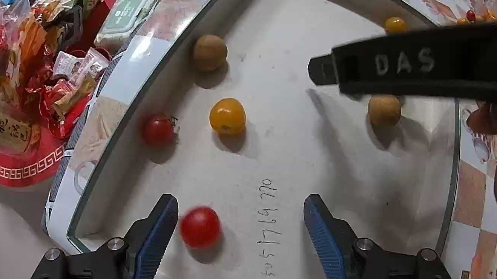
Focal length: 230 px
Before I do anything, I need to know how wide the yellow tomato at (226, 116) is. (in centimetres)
2.1 centimetres

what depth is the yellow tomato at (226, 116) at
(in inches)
5.2 inches

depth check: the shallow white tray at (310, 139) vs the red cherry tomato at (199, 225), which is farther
the shallow white tray

